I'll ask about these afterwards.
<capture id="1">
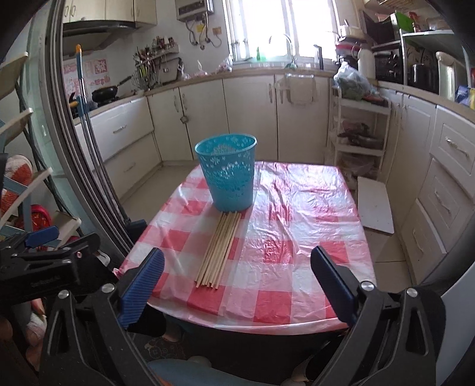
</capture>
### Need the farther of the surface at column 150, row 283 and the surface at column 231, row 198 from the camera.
the surface at column 231, row 198

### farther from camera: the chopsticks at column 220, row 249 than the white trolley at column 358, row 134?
no

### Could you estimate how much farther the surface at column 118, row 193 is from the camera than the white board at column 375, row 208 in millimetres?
608mm

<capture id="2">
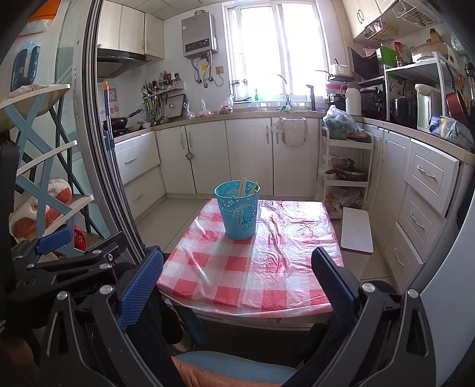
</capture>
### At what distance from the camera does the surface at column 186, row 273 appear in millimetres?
456mm

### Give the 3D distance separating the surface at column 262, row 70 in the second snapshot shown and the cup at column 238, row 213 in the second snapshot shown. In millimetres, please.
1790mm

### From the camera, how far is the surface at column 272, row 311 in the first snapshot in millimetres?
232mm

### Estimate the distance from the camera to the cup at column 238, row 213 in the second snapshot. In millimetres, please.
519mm

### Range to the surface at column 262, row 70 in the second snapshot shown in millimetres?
1585mm

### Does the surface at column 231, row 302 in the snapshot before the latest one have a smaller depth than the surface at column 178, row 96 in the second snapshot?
yes

